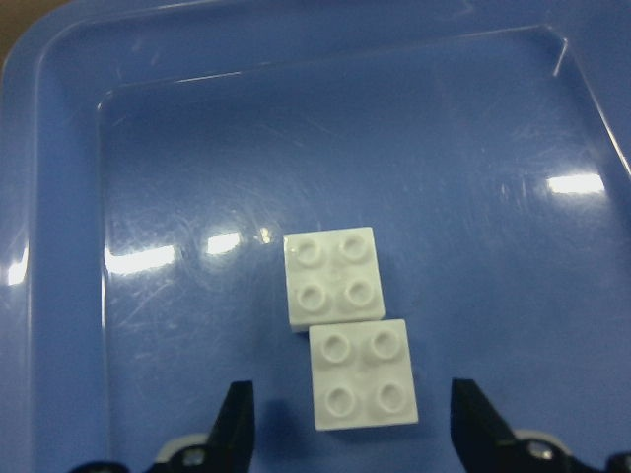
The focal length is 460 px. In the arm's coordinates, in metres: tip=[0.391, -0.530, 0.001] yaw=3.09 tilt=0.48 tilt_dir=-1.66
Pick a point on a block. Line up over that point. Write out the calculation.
Block: pixel (362, 379)
Spot straight below the gripper: (352, 404)
Error right in the image: about 0.002 m
Error up in the image: about 0.006 m
Image right, in the arm's axes = (cos(yaw), sin(yaw)) = (cos(3.09), sin(3.09)) = (-0.999, 0.052)
Image up, in the arm's axes = (-sin(yaw), cos(yaw)) = (-0.052, -0.999)
Move = error right * image right + error up * image up = 0.002 * (-0.999, 0.052) + 0.006 * (-0.052, -0.999) = (-0.002, -0.006) m
Target = tip + move = (0.391, -0.530) + (-0.002, -0.006) = (0.389, -0.536) m
Length of the move = sqrt((-0.002)^2 + (-0.006)^2) = 0.006 m
Lined up already (within 0.02 m)? 0.006 < 0.02, so yes
